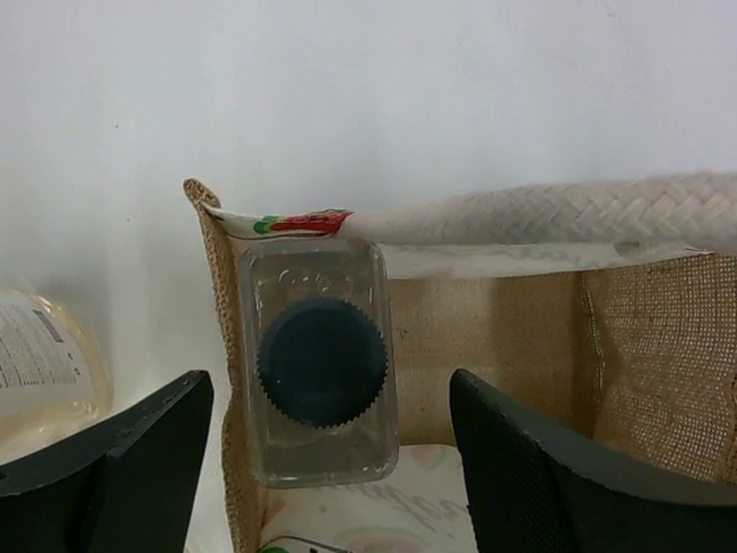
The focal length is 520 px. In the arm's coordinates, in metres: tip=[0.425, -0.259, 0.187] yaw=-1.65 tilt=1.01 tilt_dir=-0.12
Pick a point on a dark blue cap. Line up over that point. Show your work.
Dark blue cap: at (323, 358)
Going straight down, the gripper lands at: (325, 383)
Offset right in the image ≈ -0.001 m
Offset up in the image ≈ 0.006 m
Image right, in the arm's axes = (cos(yaw), sin(yaw)) = (cos(-1.65), sin(-1.65)) = (-0.079, -0.997)
Image up, in the arm's axes = (-sin(yaw), cos(yaw)) = (0.997, -0.079)
Move = offset right · image right + offset up · image up = -0.001 · (-0.079, -0.997) + 0.006 · (0.997, -0.079) = (0.006, 0.001) m
New position = tip + move = (0.425, -0.259) + (0.006, 0.001) = (0.431, -0.258) m
Distance to move = √(0.006² + 0.001²) = 0.006 m
Already lined up (within 0.02 m)? 0.006 < 0.02, so yes
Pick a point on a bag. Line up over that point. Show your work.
Bag: at (487, 329)
Going straight down, the gripper lands at: (325, 383)
Offset right in the image ≈ 0.110 m
Offset up in the image ≈ 0.034 m
Image right, in the arm's axes = (cos(yaw), sin(yaw)) = (cos(-1.65), sin(-1.65)) = (-0.079, -0.997)
Image up, in the arm's axes = (-sin(yaw), cos(yaw)) = (0.997, -0.079)
Move = offset right · image right + offset up · image up = 0.110 · (-0.079, -0.997) + 0.034 · (0.997, -0.079) = (0.025, -0.112) m
New position = tip + move = (0.425, -0.259) + (0.025, -0.112) = (0.450, -0.371) m
Distance to move = √(0.025² + (-0.112)²) = 0.115 m
Already lined up (within 0.02 m)? 0.115 ≥ 0.02, so no
